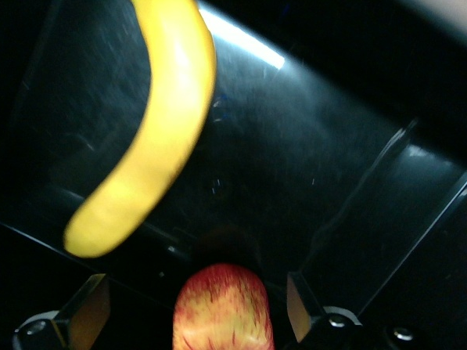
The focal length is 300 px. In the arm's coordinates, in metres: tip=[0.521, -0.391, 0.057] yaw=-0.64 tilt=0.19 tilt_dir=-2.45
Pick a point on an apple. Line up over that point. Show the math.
Apple: pixel (222, 307)
Going straight down, the gripper lands at: (209, 224)
Offset right in the picture ~ 0.011 m
Offset up in the picture ~ -0.029 m
Picture right, in the arm's axes = (cos(yaw), sin(yaw)) = (cos(-0.64), sin(-0.64)) = (0.802, -0.597)
Picture up, in the arm's axes = (-sin(yaw), cos(yaw)) = (0.597, 0.802)
Move = offset right * picture right + offset up * picture up = 0.011 * (0.802, -0.597) + (-0.029) * (0.597, 0.802) = (-0.008, -0.030) m
Target = tip + move = (0.521, -0.391) + (-0.008, -0.030) = (0.513, -0.421) m
Length of the move = sqrt((-0.008)**2 + (-0.030)**2) = 0.031 m
Lined up already (within 0.02 m)? 0.031 >= 0.02, so no
